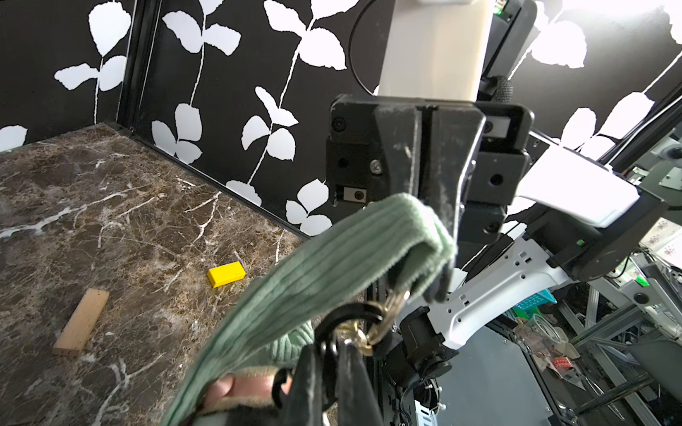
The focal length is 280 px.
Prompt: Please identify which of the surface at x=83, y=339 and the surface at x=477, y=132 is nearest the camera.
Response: Weighing the surface at x=83, y=339 against the surface at x=477, y=132 for camera distance, the nearer is the surface at x=477, y=132.

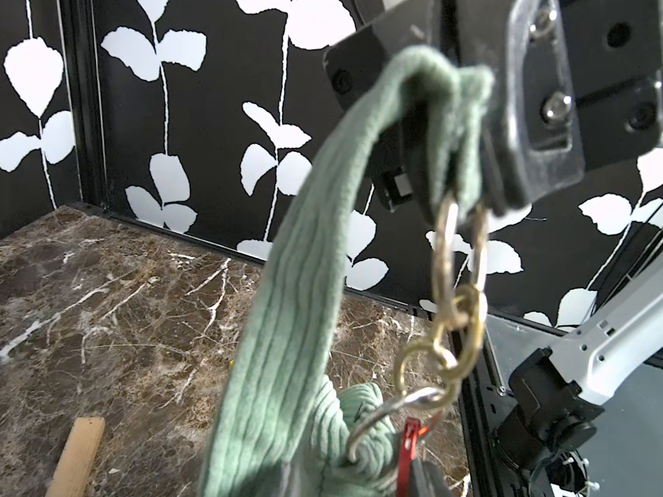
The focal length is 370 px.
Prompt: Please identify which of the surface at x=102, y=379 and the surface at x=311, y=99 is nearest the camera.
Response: Weighing the surface at x=102, y=379 against the surface at x=311, y=99 for camera distance, the nearer is the surface at x=102, y=379.

